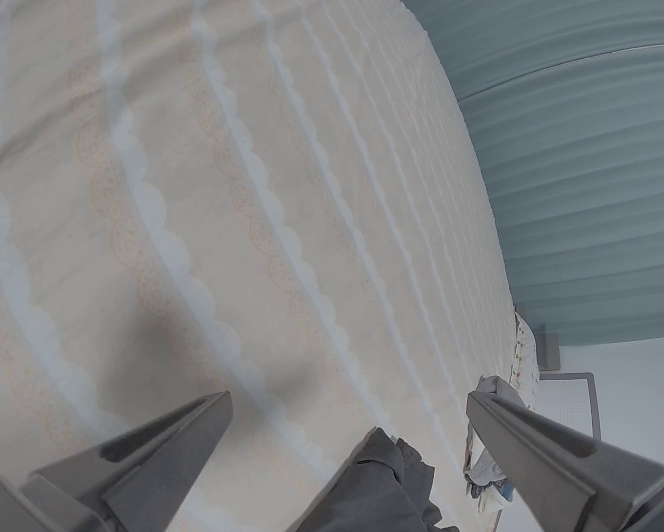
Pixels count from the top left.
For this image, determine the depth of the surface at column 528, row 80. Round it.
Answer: approx. 36 inches
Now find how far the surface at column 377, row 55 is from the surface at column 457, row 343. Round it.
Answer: approx. 21 inches
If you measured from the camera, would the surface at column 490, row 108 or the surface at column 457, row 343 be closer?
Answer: the surface at column 457, row 343
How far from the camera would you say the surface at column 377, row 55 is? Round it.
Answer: approx. 15 inches
